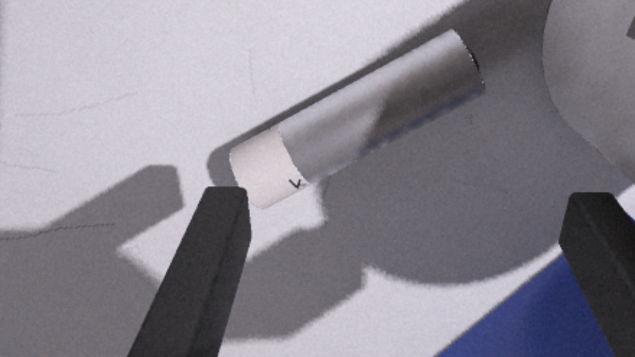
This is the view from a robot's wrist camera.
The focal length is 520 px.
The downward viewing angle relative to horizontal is 59°.
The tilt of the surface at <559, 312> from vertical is 0°.
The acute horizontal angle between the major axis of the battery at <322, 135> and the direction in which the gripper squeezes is 29°.
